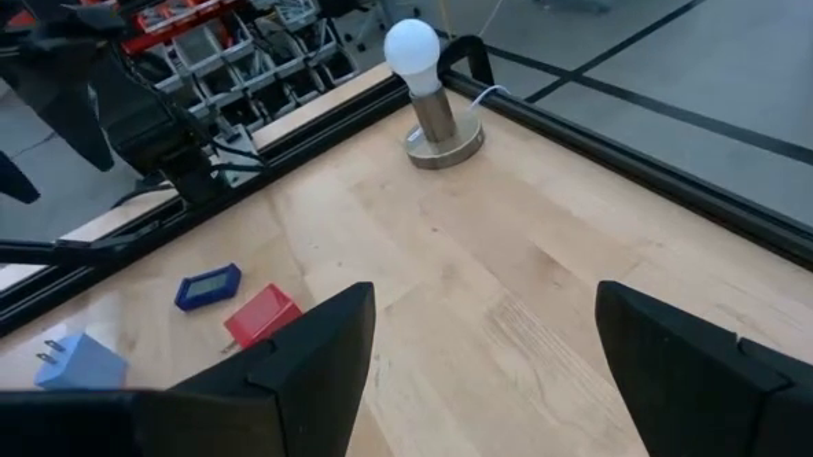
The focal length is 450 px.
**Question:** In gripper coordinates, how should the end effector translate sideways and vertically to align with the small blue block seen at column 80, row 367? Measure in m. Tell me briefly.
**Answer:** Move the gripper 0.330 metres left and 0.200 metres down.

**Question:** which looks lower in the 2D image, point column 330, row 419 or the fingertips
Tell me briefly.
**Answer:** In the 2D image, point column 330, row 419 appears lower than the fingertips.

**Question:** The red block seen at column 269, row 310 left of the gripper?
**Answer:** yes

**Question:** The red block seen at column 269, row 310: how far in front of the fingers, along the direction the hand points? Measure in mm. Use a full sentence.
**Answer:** Measured along the approach axis, the fingertips are short of the red block seen at column 269, row 310 by 243 millimetres.

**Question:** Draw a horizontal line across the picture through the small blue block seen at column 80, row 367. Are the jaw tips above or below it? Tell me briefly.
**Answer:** The jaw tips appear above the small blue block seen at column 80, row 367 in the picture.

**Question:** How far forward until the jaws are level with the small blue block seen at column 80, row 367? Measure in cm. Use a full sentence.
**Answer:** The forward offset of the small blue block seen at column 80, row 367 from the gripper's fingertips along the gripper's pointing direction is 22.0 centimetres.

